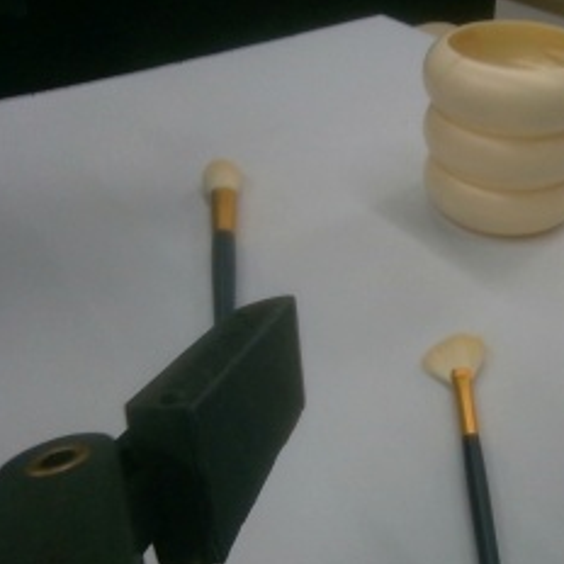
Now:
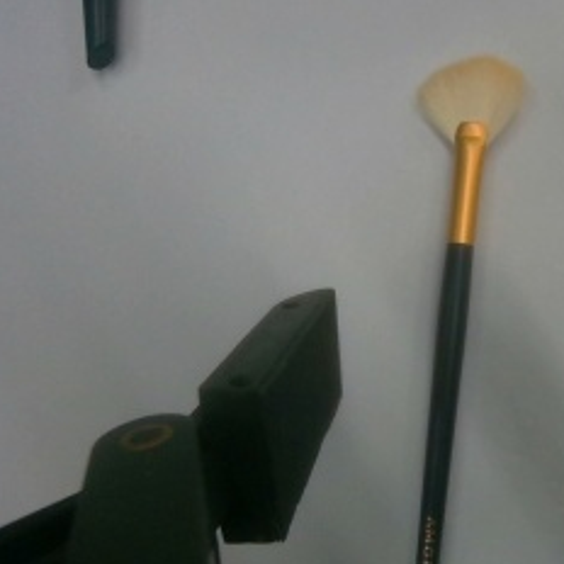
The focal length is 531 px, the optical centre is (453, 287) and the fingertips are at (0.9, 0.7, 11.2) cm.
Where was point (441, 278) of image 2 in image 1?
[462, 464]
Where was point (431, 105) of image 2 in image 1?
[431, 365]
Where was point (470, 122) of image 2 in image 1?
[458, 368]
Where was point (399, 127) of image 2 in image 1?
[413, 380]
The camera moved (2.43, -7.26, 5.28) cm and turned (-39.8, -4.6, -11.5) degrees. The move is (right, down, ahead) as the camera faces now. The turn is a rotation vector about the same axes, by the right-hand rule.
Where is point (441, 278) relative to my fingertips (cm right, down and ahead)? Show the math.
Same point in image 1: (462, 464)
Lens distortion: small
Without the rotation = (462, 464) rotated by (39.8, 4.6, 11.5) degrees = (510, 85)
Shift in y = 85 − 278 = -193 px
Pixels from centre = 85 − 287 = -202 px
Depth = (focal length × move down − pixels from centre × move ahead) / shift = (531 × (-7.26) − (-202) × 5.28) / (-193) = (-3855.06 − (-1066.56)) / (-193) = -2788.5 / (-193) = 14.4 cm
Right of the camera = (x − centre x) × depth / focal length = (441 − 453) × 14.4 / 531 = -0.3 cm
Down from the camera = (y − centre y) × depth / focal length = (278 − 287) × 14.4 / 531 = -0.2 cm
From the fingertips = (right, down, depth) − fingertips = (-0.3, -0.2, 14.4) − (0.9, 0.7, 11.2) = (-1.2, -0.9, 3.2) cm
Is that point where the fingertips would close? no
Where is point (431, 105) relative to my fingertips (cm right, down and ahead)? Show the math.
Same point in image 1: (431, 365)
Lens distortion: small
Without the rotation = (431, 365) rotated by (39.8, 4.6, 11.5) degrees = (500, -37)
Shift in y = -37 − 105 = -142 px
Pixels from centre = -37 − 287 = -324 px
Depth = (focal length × move down − pixels from centre × move ahead) / shift = (531 × (-7.26) − (-324) × 5.28) / (-142) = (-3855.06 − (-1710.72)) / (-142) = -2144.34 / (-142) = 15.1 cm
Right of the camera = (x − centre x) × depth / focal length = (431 − 453) × 15.1 / 531 = -0.6 cm
Down from the camera = (y − centre y) × depth / focal length = (105 − 287) × 15.1 / 531 = -5.2 cm
From the fingertips = (right, down, depth) − fingertips = (-0.6, -5.2, 15.1) − (0.9, 0.7, 11.2) = (-1.5, -5.9, 3.9) cm
Is that point where the fingertips would close? no
